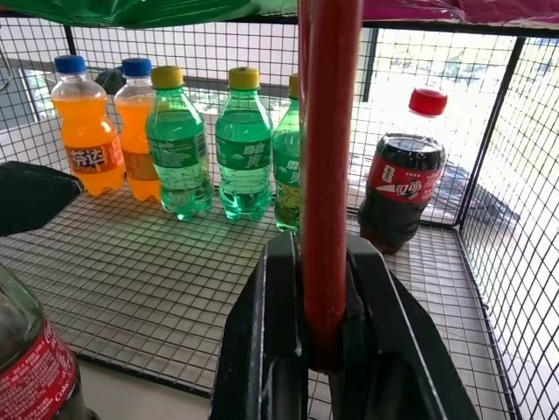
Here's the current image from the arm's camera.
Is the surface at (354, 311) farther from the camera than the surface at (207, 213)? no
Is the surface at (153, 138) farther from the camera than the surface at (87, 159)? no
Is the surface at (182, 197) farther from the camera than the surface at (419, 291)? yes
